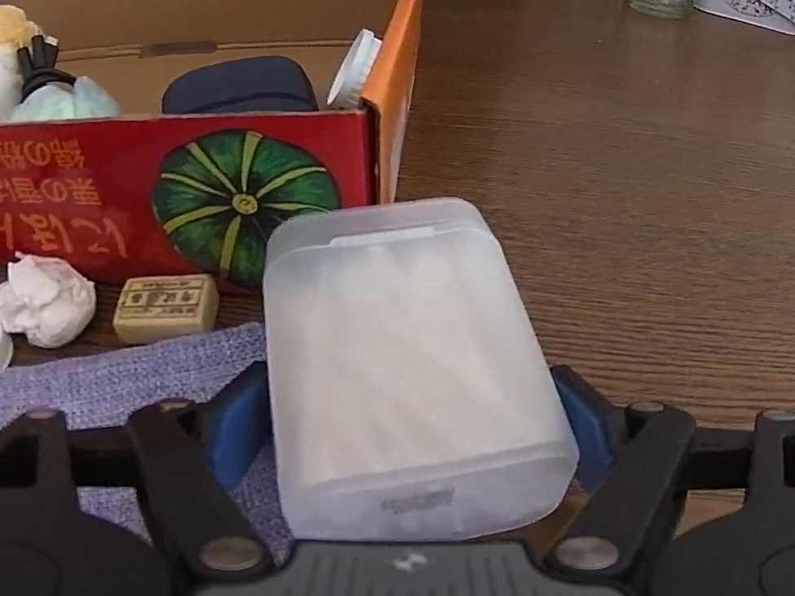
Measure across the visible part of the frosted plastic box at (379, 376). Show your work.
Actual size ~ 5.3 cm
Opposite edges: (270, 389), (543, 358)
Size in pixels = sqrt((543 - 270)**2 + (389 - 358)**2) = 275 px
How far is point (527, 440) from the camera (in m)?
0.101
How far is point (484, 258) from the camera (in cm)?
13.5
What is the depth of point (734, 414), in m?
0.160
